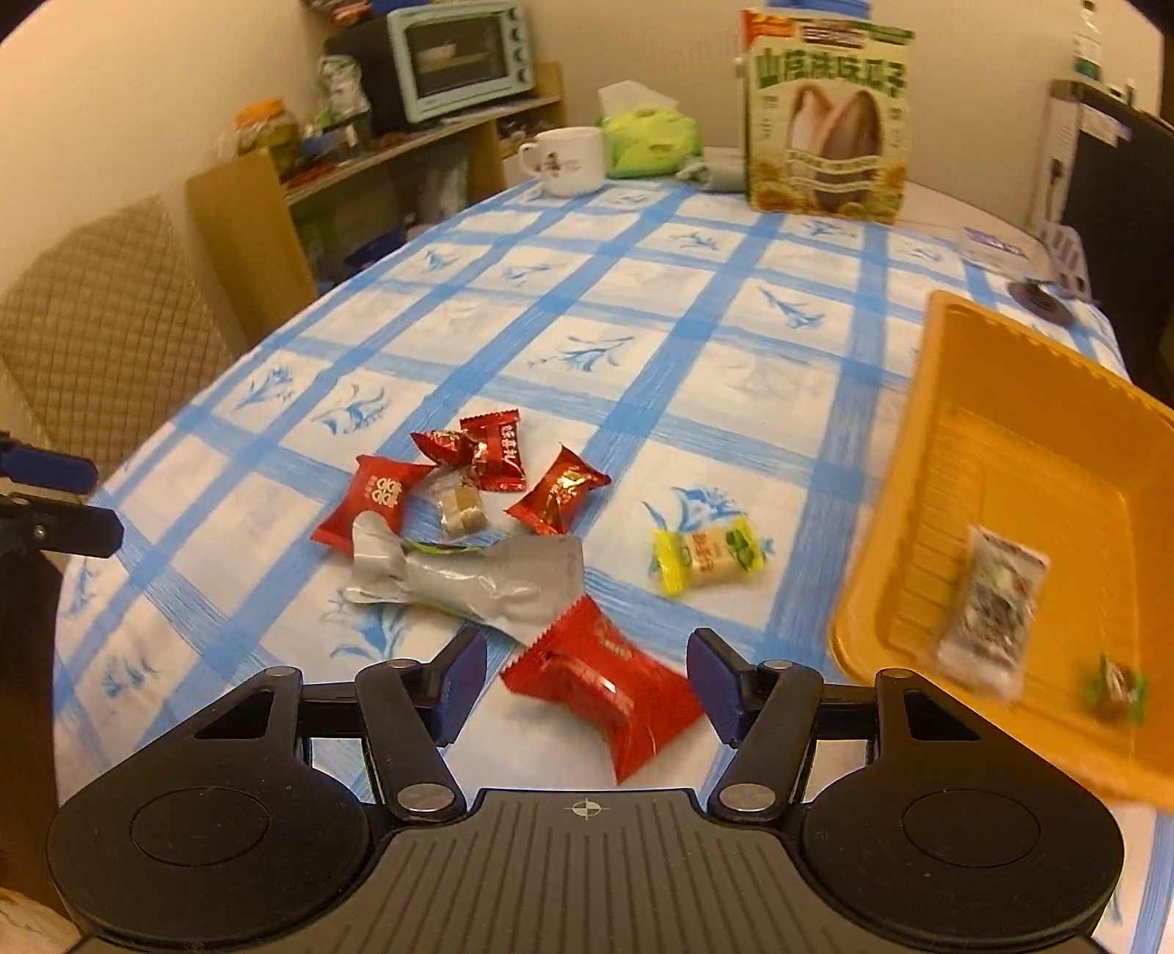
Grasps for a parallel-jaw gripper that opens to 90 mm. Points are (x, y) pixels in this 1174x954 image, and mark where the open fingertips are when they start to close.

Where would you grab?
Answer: [[696, 516], [719, 601]]

